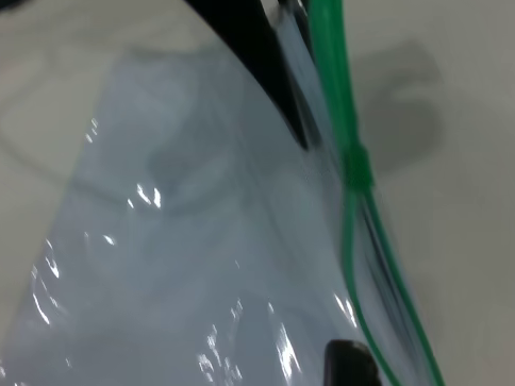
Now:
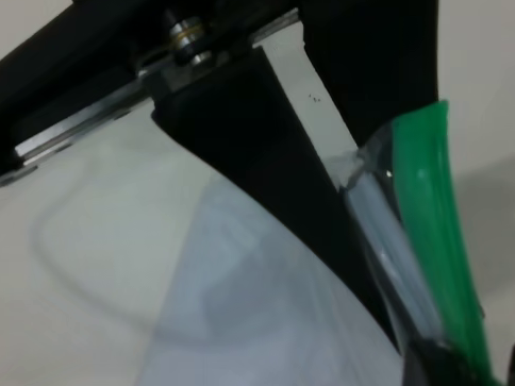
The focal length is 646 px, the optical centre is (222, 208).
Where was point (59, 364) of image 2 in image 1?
[26, 293]
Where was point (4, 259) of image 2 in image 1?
out of view
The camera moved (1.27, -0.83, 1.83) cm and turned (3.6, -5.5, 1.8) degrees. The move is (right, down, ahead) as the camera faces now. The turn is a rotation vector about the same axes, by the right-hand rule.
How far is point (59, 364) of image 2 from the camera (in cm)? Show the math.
Match in image 1: (26, 293)
Lens distortion: small
Corrected for the turn = (26, 293) rotated by (-3.6, 5.5, -1.8) degrees = (94, 337)
Disparity in x = 94 - 59 = 35 px
Pixels from centre = 94 - 222 = -128 px
Depth = (focal length * move right - pixels from centre * move ahead) / disparity = (646 * 1.27 - (-128) * 1.83) / 35 = (820.42 - (-234.24)) / 35 = 1054.66 / 35 = 30.1 cm
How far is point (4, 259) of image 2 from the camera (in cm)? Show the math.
Match in image 1: out of view, so can't triangulate
Estimated depth ~ 33.4 cm
